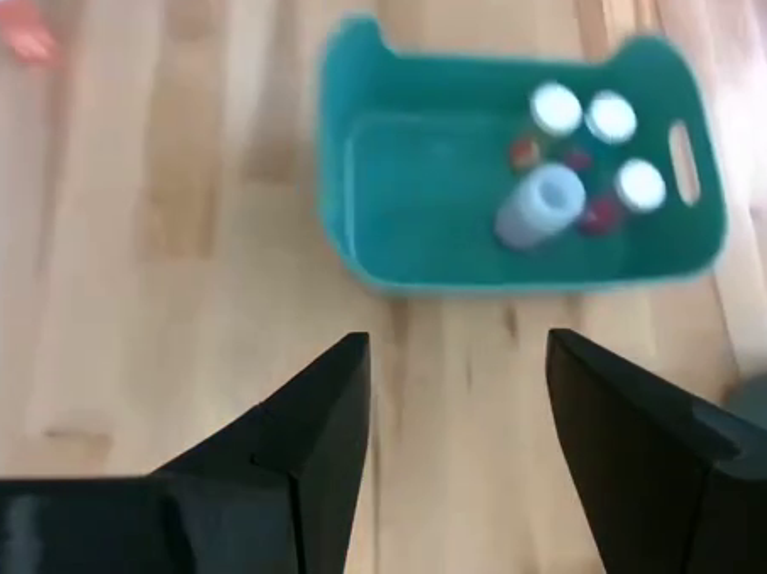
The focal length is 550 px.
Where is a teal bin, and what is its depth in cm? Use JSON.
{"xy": [424, 114], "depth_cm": 34.5}
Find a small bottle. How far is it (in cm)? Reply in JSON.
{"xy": [540, 210], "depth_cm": 27.8}
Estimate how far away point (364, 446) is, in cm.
9.6
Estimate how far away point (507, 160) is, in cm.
34.6
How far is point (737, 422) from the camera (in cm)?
7.1
